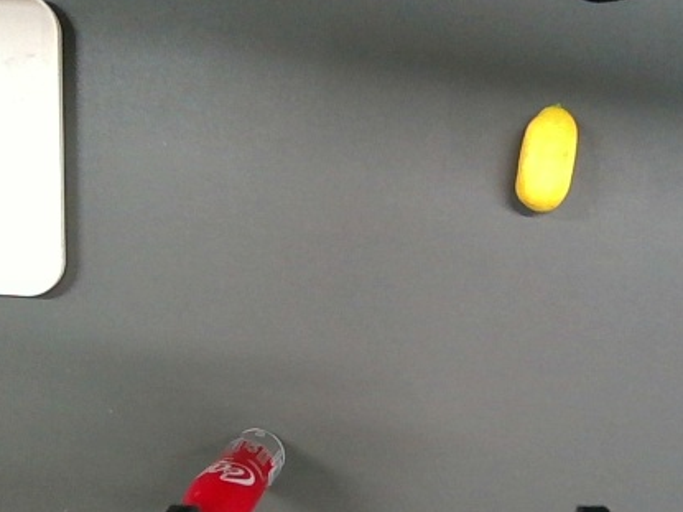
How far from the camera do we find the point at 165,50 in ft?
1.897

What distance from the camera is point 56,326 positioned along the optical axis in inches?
24.15

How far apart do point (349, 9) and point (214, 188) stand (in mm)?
188

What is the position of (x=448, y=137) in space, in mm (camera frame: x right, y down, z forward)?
(91, -101, 556)

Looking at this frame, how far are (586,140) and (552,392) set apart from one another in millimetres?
224

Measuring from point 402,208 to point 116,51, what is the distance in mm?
269

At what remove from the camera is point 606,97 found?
1.766ft

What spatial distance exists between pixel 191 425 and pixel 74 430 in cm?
10.6

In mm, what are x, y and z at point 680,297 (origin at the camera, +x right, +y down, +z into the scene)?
(298, 36, 545)

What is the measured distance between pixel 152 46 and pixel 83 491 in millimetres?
401

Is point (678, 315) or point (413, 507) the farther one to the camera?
point (413, 507)

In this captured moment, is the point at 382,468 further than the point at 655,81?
Yes

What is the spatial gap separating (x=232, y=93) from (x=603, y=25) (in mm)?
313

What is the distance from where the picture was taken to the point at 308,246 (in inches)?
22.81

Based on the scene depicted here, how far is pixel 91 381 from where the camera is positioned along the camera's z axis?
0.615 metres

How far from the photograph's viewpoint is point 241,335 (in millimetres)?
593

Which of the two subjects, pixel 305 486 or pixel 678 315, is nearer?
pixel 678 315

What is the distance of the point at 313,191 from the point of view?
574 mm

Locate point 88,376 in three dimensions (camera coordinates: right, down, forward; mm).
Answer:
(-225, 109, 615)

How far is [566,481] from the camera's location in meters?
0.574

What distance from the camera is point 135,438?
614mm
